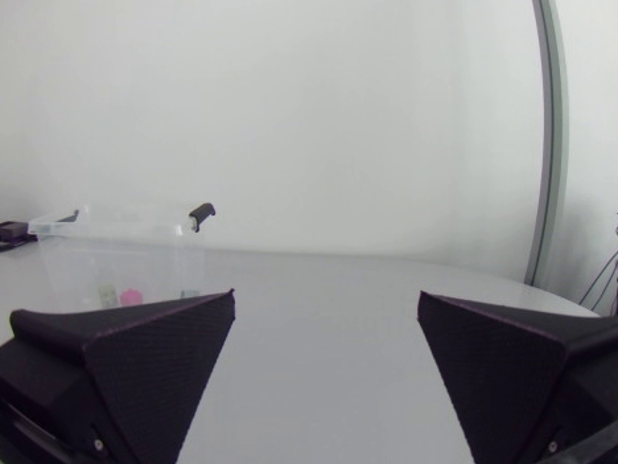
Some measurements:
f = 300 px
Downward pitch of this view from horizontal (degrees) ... 14
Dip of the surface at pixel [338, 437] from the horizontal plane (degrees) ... 0
